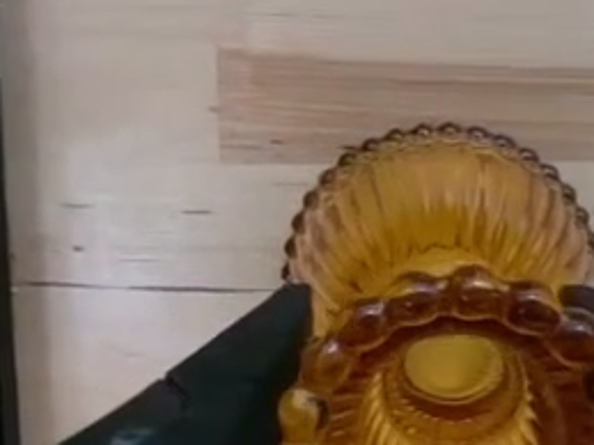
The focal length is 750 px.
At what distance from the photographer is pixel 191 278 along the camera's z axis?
171mm

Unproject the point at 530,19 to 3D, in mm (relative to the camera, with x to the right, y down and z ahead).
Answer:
(50, -43, 152)

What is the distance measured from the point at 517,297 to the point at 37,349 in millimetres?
133

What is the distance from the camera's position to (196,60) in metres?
0.165

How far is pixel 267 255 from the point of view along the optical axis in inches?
6.61

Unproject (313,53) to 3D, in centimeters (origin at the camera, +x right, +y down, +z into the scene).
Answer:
(0.4, -3.7, 16.1)

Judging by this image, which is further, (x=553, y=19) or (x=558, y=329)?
(x=553, y=19)

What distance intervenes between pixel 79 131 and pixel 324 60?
57 millimetres

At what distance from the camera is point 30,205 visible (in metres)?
0.175

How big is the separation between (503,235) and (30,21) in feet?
0.399

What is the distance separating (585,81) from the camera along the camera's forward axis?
0.499ft

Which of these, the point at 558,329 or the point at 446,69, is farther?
the point at 446,69

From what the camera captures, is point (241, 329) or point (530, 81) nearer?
point (241, 329)

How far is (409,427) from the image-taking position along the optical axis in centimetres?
9.2

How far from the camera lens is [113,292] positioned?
0.175m

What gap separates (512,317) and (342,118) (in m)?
0.091

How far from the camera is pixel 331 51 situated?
0.525ft
